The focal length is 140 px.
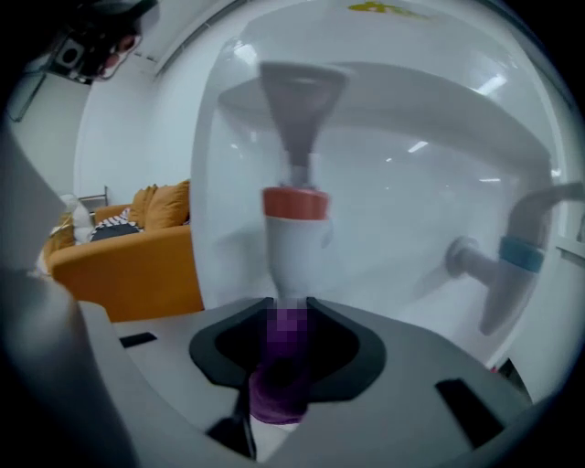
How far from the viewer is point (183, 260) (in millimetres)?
419

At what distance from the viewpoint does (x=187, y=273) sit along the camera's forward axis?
0.435 metres

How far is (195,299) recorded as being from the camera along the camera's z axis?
1.508 ft

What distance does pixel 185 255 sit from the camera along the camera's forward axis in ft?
1.396

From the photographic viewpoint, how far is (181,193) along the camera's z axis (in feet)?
1.552

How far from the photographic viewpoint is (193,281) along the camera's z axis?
1.494 ft

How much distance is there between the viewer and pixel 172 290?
37.6cm

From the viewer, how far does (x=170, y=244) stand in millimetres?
376
